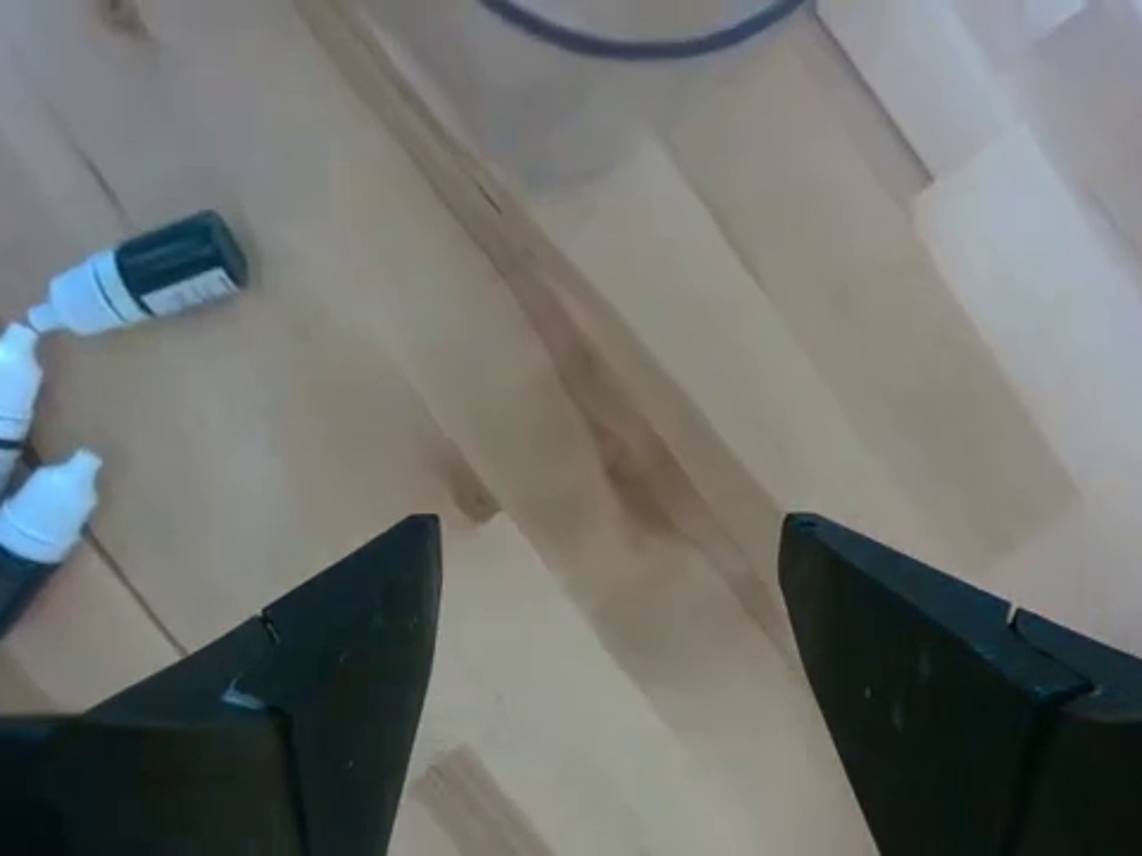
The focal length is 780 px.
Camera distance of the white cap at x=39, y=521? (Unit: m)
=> 0.177 metres
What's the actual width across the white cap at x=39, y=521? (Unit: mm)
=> 16 millimetres
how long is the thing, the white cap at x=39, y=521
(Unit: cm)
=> 2.8 centimetres
